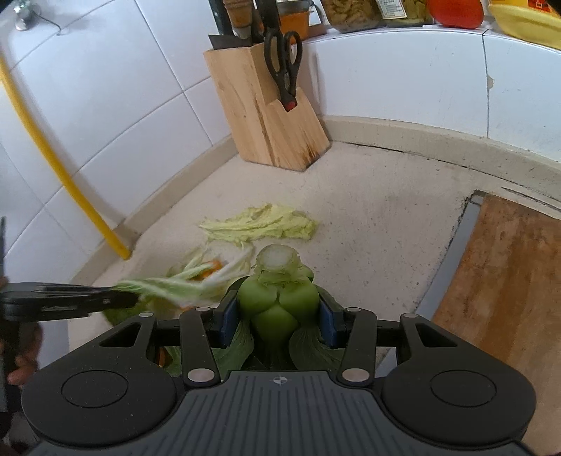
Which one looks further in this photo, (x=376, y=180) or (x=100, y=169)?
(x=100, y=169)

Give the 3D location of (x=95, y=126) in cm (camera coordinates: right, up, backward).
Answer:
(-31.8, 19.1, -33.8)

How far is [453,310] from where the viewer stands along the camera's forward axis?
0.149 metres

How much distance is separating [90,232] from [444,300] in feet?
1.731

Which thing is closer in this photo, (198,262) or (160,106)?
(198,262)

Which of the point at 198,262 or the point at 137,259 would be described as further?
the point at 137,259

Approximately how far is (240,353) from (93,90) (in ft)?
1.535

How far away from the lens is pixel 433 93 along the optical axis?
0.805 feet

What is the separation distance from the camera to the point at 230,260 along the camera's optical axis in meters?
0.308

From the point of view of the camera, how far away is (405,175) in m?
0.298

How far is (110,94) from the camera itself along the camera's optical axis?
0.334 m

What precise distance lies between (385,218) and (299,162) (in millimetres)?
167

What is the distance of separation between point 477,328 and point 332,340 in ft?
0.399

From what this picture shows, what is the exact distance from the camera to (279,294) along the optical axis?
116mm

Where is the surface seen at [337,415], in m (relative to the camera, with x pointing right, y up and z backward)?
(0.012, -0.036, -0.044)

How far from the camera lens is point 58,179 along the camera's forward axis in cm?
32.2

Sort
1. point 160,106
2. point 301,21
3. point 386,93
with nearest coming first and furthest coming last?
point 386,93 → point 301,21 → point 160,106

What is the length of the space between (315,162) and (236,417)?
0.387m

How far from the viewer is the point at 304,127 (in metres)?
0.366

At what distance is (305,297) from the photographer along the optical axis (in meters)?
0.117

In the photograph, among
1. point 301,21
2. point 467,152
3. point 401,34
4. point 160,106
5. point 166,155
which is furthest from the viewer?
point 166,155

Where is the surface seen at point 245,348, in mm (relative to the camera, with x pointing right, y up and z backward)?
(-16, -52, -116)

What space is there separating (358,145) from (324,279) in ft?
0.809
